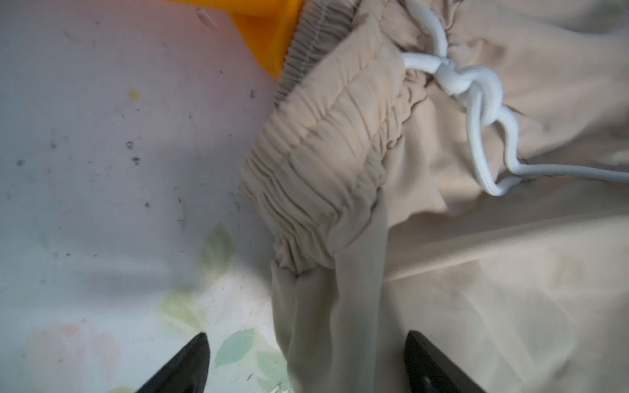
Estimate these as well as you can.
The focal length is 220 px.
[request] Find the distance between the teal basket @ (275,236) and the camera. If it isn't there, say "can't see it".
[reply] can't see it
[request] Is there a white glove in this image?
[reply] no
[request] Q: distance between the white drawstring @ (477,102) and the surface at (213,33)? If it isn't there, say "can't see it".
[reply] approx. 12.7 centimetres
